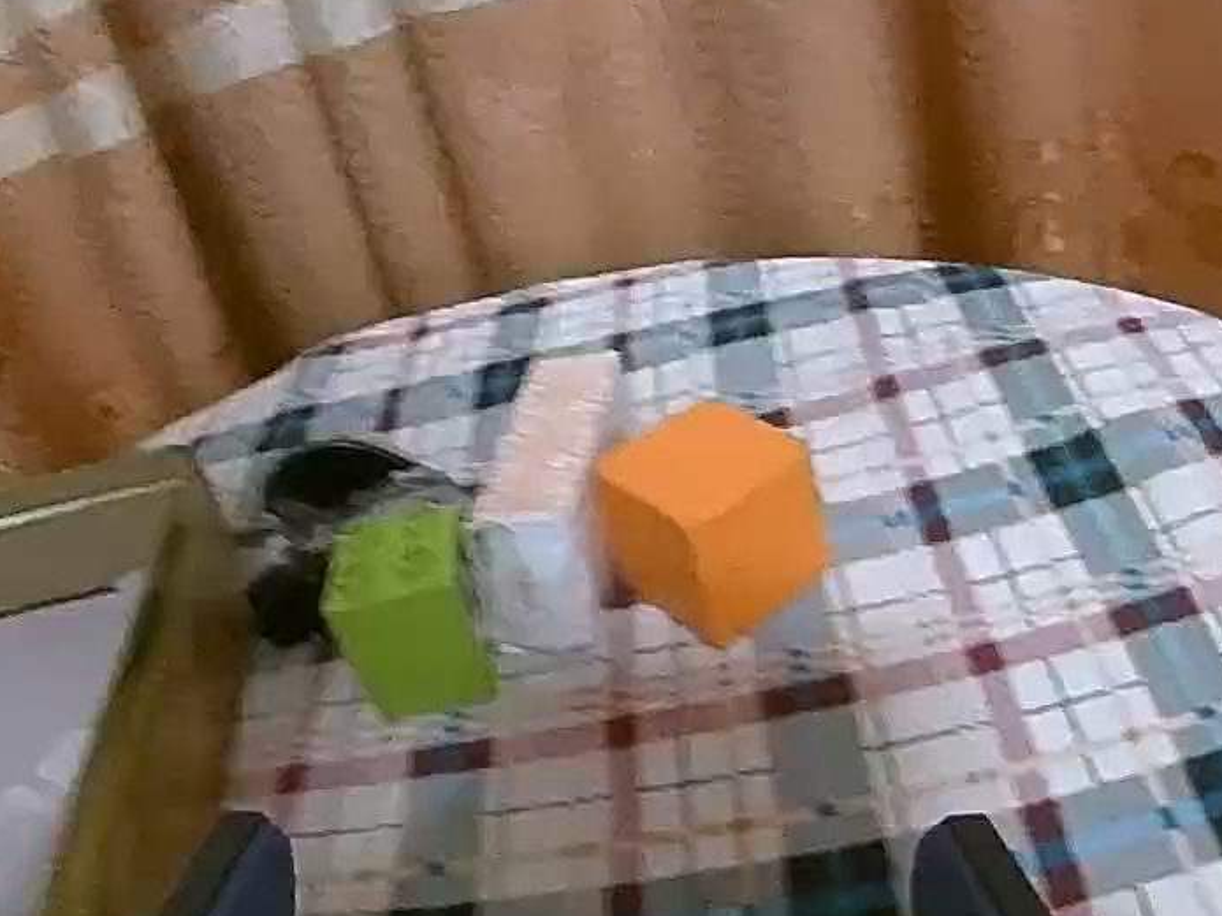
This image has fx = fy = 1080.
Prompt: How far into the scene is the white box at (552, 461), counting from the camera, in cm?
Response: 25.9cm

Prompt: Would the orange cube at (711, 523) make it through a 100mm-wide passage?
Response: yes

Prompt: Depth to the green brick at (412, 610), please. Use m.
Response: 0.242m

